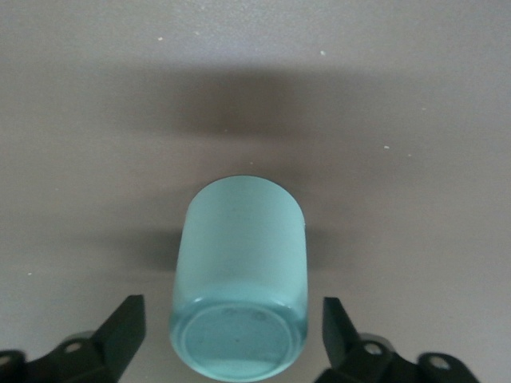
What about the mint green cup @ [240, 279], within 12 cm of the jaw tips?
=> Yep.
